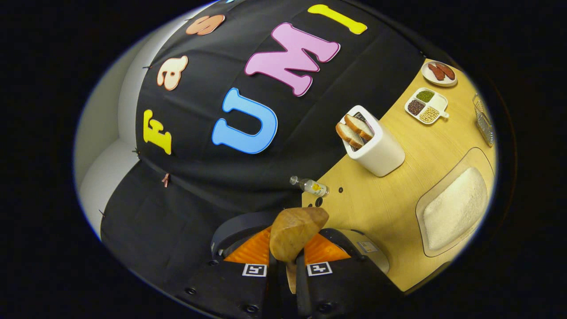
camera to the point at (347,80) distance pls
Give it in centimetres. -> Looks like 45.4 centimetres.
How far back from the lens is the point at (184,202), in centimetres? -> It's roughly 67.1 centimetres from the lens.
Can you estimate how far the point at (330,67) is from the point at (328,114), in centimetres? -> Around 24.0 centimetres.
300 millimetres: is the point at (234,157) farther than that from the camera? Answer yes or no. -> yes
